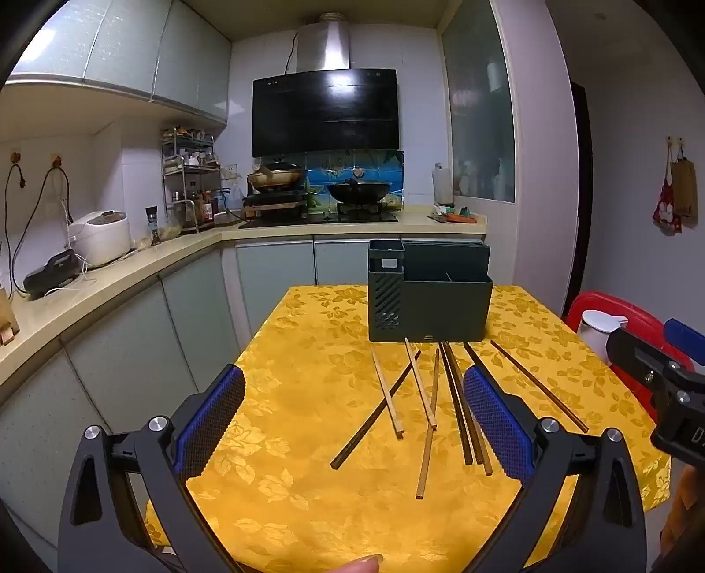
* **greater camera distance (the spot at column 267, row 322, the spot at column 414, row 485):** The spot at column 267, row 322.
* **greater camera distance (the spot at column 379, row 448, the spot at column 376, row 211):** The spot at column 376, row 211.
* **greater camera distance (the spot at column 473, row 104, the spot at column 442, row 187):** The spot at column 442, row 187.
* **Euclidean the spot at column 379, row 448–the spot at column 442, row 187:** 1505 millimetres.
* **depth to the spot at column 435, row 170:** 1439 millimetres.
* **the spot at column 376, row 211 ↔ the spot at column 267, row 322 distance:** 999 millimetres.
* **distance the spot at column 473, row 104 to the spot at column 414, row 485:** 1484 millimetres.
